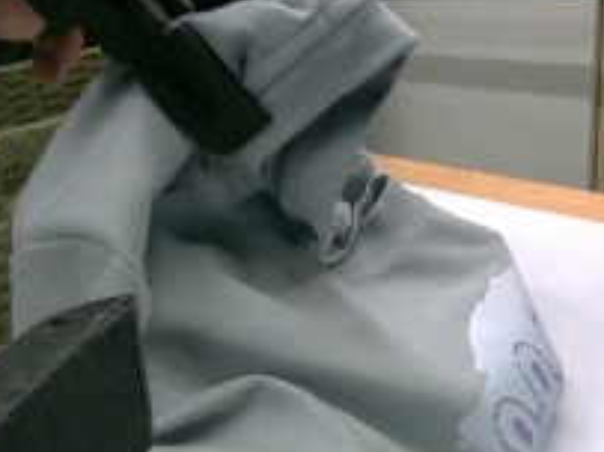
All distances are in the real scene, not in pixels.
[request] Point 123,405 from point 382,435, distance?
[reply] Roughly 155 mm.
[request] Give me the range from the camera to point 123,405.
[reply] It's about 87 mm away.
[request] distance camera point 105,117
[reply] That's 216 mm.
[request] i need the depth for point 367,81
[reply] About 226 mm from the camera.
